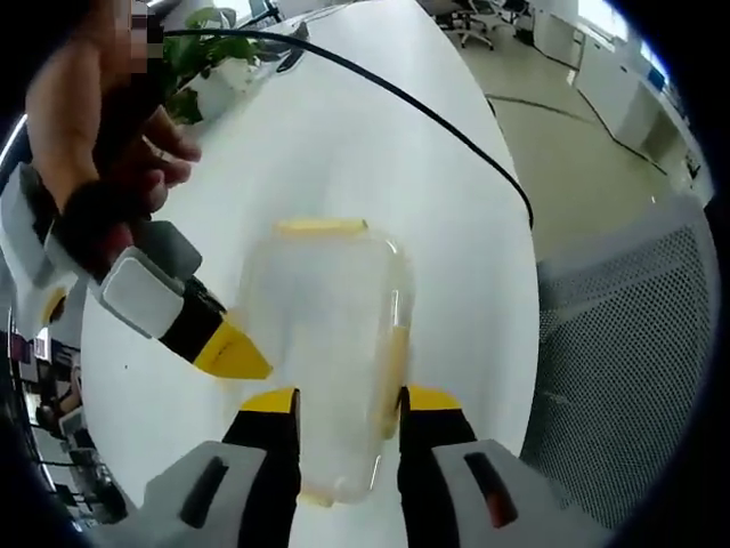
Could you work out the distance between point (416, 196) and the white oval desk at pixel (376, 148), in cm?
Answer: 8.4 centimeters.
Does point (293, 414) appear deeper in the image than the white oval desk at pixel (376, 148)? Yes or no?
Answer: No.
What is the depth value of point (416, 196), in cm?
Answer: 22.2 centimeters.
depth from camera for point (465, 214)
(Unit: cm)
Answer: 20.5 centimeters.
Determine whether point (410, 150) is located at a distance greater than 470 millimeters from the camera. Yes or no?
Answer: No.
